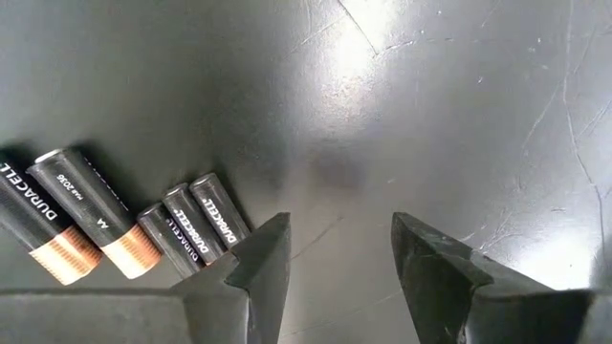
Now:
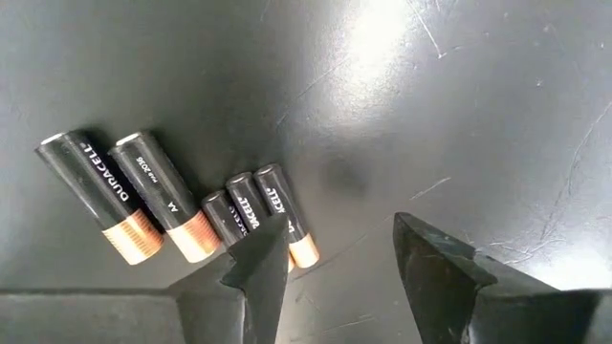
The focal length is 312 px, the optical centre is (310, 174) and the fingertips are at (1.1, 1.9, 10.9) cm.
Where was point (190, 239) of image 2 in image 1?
[127, 254]
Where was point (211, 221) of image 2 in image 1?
[149, 235]
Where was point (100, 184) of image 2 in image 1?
[22, 204]
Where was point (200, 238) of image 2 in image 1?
[137, 253]
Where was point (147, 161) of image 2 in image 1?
[71, 178]
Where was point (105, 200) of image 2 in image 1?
[29, 220]
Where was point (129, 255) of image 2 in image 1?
[62, 275]
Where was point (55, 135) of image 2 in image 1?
out of view
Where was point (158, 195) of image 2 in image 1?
[86, 212]
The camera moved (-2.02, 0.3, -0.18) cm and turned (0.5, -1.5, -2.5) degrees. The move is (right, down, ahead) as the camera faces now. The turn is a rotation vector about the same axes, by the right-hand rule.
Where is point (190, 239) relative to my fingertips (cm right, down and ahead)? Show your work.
Match in image 1: (127, 254)
Lens distortion: small
Without the rotation = (127, 254) rotated by (-0.5, 1.5, 2.5) degrees = (134, 248)
Shift in x = 134 − 190 = -56 px
Pixels from centre = 134 − 310 = -176 px
Depth = (focal length × move right − pixels from centre × move ahead) ÷ shift = (312 × (-2.02) − (-176) × (-0.18)) ÷ (-56) = (-630.24 − 31.68) ÷ (-56) = -661.92 ÷ (-56) = 11.8 cm
Right of the camera = (x − centre x) × depth ÷ focal length = (190 − 310) × 11.8 ÷ 312 = -4.5 cm
Down from the camera = (y − centre y) × depth ÷ focal length = (239 − 174) × 11.8 ÷ 312 = 2.5 cm
Offset = (right, down, depth) − fingertips = (-4.5, 2.5, 11.8) − (1.1, 1.9, 10.9) = (-5.6, 0.6, 0.9) cm
If I closed now, would that point be between the fingertips? no
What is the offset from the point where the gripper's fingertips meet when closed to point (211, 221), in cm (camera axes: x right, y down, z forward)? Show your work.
Match in image 1: (149, 235)
Lens distortion: small
Without the rotation = (149, 235) rotated by (-0.5, 1.5, 2.5) degrees = (156, 230)
Shift in x = 156 − 211 = -55 px
Pixels from centre = 156 − 310 = -154 px
Depth = (focal length × move right − pixels from centre × move ahead) ÷ shift = (312 × (-2.02) − (-154) × (-0.18)) ÷ (-55) = (-630.24 − 27.72) ÷ (-55) = -657.96 ÷ (-55) = 12.0 cm
Right of the camera = (x − centre x) × depth ÷ focal length = (211 − 310) × 12.0 ÷ 312 = -3.8 cm
Down from the camera = (y − centre y) × depth ÷ focal length = (221 − 174) × 12.0 ÷ 312 = 1.8 cm
Offset = (right, down, depth) − fingertips = (-3.8, 1.8, 12.0) − (1.1, 1.9, 10.9) = (-4.9, -0.1, 1.1) cm
If I closed now, would that point be between the fingertips? maybe
